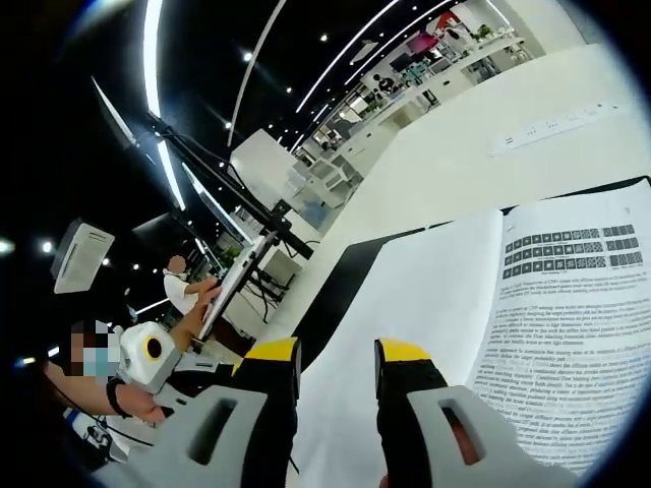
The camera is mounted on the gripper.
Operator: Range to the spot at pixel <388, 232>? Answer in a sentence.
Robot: The spot at pixel <388, 232> appears at a camera distance of 13.1 inches.
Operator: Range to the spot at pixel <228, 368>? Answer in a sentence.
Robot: The spot at pixel <228, 368> appears at a camera distance of 8.2 inches.
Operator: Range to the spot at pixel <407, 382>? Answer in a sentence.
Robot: The spot at pixel <407, 382> appears at a camera distance of 2.6 inches.
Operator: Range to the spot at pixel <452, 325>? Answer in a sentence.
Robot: The spot at pixel <452, 325> appears at a camera distance of 5.5 inches.
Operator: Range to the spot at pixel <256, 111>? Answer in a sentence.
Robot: The spot at pixel <256, 111> appears at a camera distance of 146.1 inches.
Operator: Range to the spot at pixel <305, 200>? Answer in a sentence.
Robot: The spot at pixel <305, 200> appears at a camera distance of 165.0 inches.
